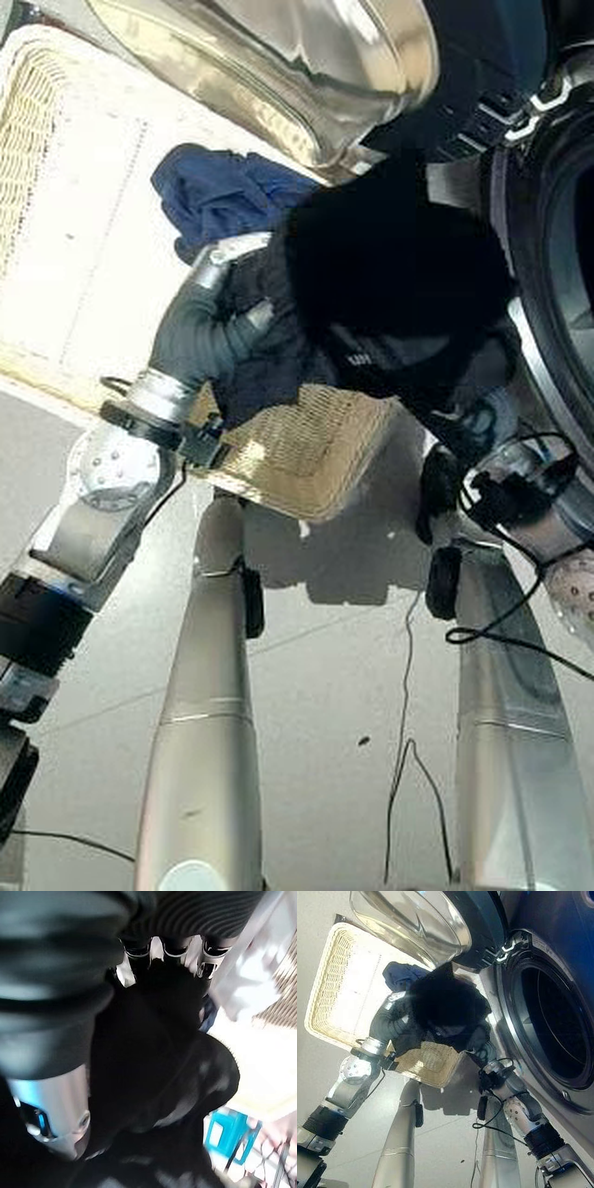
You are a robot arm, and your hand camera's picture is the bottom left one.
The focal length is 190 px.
What distance is point <295, 985> from the camera at?
A. 48.4 cm
B. 30.2 cm
C. 124.3 cm
D. 77.6 cm
Answer:
B. 30.2 cm
Which is at a greater distance from the camera, point <67, 1025> or point <87, 1125>?
A. point <87, 1125>
B. point <67, 1025>
Answer:
A. point <87, 1125>
Point <42, 1093> closer than 20 cm to the lens?
A. Yes
B. No
Answer:
A. Yes
Point <88, 1026> is how far from the camera?
A. 0.8 cm
B. 3.2 cm
C. 6.3 cm
D. 1.6 cm
Answer:
C. 6.3 cm
Compare point <25, 964> with point <261, 1100>: which one is closer to the camera?
A. point <25, 964>
B. point <261, 1100>
Answer:
A. point <25, 964>
